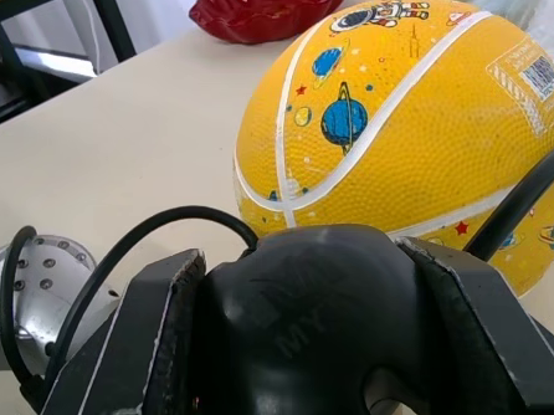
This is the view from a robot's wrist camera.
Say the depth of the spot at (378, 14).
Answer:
It's about 9.1 inches away.
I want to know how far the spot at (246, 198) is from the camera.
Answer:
Roughly 9.7 inches from the viewpoint.
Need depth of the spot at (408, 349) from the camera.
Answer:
It's 2.8 inches away.
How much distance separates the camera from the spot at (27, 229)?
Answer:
About 9.6 inches from the camera.
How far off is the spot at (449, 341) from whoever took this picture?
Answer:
It's about 2.9 inches away.
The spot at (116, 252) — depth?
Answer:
Roughly 8.1 inches from the viewpoint.
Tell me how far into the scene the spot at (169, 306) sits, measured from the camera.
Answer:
2.8 inches or so.
